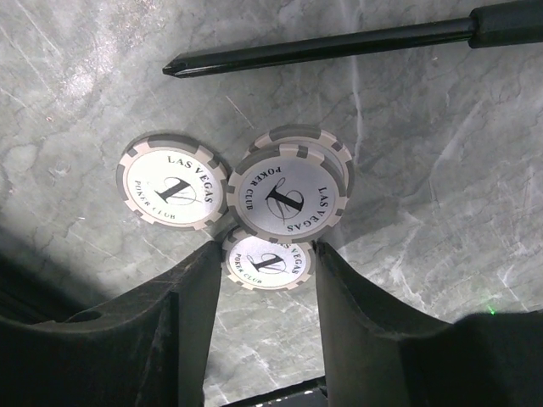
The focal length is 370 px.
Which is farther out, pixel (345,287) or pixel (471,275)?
pixel (471,275)
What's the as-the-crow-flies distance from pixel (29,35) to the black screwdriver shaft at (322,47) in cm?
8.1 cm
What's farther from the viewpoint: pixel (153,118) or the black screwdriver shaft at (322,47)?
pixel (153,118)
